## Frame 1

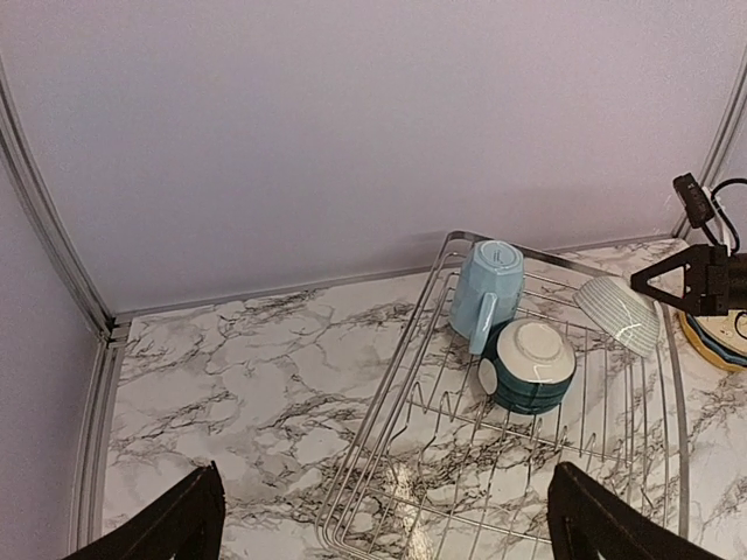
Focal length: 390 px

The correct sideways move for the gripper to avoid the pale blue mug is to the left.
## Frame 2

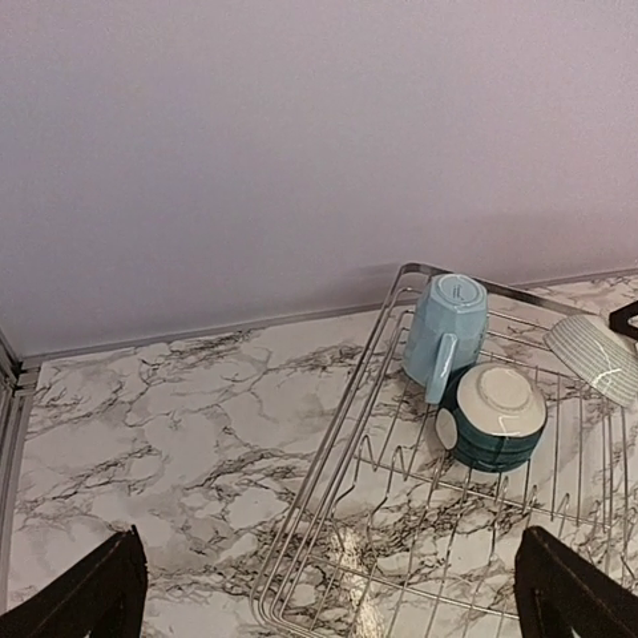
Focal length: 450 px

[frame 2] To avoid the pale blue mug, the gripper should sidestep left.
